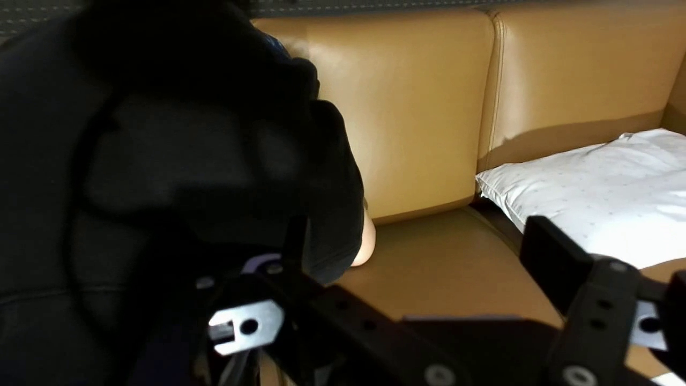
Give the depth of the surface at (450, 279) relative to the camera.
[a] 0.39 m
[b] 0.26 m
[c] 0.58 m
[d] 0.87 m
[d] 0.87 m
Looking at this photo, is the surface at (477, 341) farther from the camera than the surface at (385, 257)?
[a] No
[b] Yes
[a] No
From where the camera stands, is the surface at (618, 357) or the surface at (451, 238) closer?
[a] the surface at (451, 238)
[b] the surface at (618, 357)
[b] the surface at (618, 357)
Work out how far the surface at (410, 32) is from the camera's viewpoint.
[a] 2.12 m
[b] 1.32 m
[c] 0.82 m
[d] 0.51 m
[c] 0.82 m
